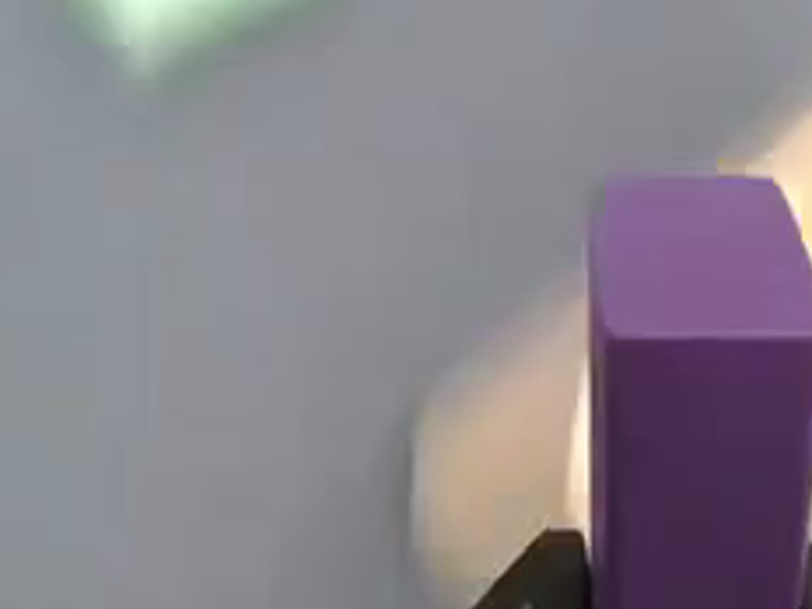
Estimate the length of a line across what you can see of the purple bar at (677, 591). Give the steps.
Actual size ≈ 1.4 cm
Edge pixels: (592, 592), (799, 590)
Apparent size = √((799 − 592)² + (592 − 590)²) = 207 px
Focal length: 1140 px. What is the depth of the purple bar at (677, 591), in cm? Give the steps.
Depth = focal length × actual size / apparent size = 1140 × 1.4 / 207 = 7.7 cm
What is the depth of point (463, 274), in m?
0.246
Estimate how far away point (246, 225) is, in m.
0.222
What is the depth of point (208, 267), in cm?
21.7
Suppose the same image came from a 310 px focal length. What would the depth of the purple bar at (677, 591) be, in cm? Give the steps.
Depth = focal length × actual size / apparent size = 310 × 1.4 / 207 = 2.1 cm
